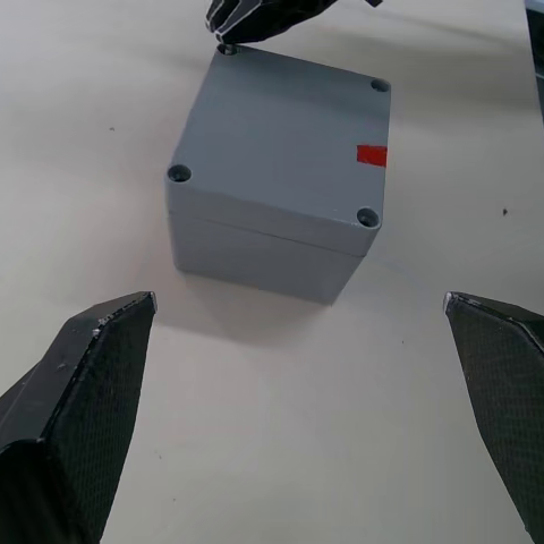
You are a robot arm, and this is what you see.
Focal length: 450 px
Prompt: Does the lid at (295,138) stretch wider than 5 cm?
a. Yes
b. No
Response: a

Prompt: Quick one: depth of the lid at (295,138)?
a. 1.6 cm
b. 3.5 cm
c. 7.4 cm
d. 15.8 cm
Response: d

